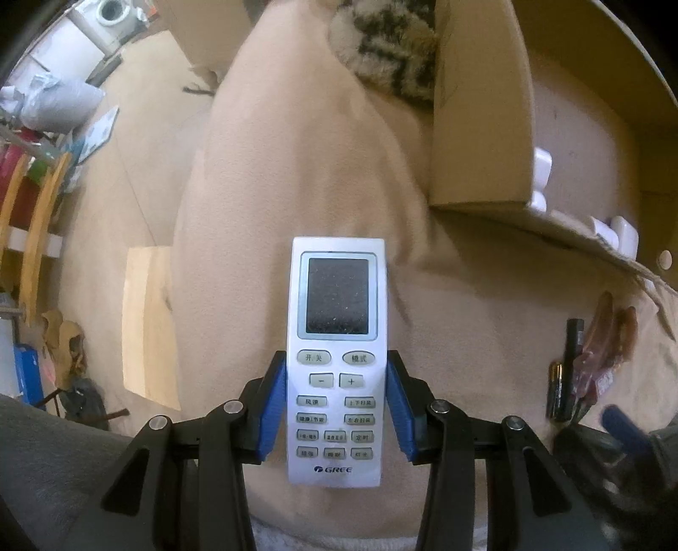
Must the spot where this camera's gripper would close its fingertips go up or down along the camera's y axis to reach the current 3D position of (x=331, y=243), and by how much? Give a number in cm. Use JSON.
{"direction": "up", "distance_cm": 5.5}

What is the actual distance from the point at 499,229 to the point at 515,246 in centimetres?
1.6

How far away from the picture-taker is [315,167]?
0.469ft

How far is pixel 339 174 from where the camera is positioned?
14.2 cm

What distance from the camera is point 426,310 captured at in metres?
0.134

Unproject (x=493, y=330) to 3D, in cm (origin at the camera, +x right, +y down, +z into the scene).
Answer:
(9.3, 2.5, 13.3)

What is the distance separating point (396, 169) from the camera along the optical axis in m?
0.140

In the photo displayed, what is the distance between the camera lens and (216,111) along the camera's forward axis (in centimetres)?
16.0

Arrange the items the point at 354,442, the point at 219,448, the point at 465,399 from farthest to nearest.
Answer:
the point at 465,399, the point at 354,442, the point at 219,448

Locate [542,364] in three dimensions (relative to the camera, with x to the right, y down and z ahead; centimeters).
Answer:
(13.9, 5.1, 13.0)

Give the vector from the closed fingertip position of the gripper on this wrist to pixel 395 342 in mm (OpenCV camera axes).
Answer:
(31, -6, 3)

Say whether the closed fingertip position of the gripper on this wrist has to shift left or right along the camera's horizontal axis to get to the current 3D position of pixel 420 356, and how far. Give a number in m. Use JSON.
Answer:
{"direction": "right", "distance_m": 0.045}

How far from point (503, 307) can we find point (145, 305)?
638 mm

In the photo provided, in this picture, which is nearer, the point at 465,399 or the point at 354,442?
the point at 354,442

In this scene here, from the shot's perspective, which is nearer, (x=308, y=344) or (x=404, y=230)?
(x=308, y=344)

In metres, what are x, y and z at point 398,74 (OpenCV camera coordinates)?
(0.042, -0.147, 0.131)

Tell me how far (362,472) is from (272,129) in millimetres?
201

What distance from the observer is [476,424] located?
69 millimetres

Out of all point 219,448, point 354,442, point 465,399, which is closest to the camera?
point 219,448

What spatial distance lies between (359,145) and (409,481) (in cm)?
21.1

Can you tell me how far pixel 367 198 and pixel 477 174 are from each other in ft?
0.213

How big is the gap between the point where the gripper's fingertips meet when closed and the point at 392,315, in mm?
36

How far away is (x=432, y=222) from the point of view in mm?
137

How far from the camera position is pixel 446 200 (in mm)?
118

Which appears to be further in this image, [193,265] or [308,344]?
[193,265]

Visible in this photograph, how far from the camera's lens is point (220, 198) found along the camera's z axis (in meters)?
0.145

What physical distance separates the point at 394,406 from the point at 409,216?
99 mm
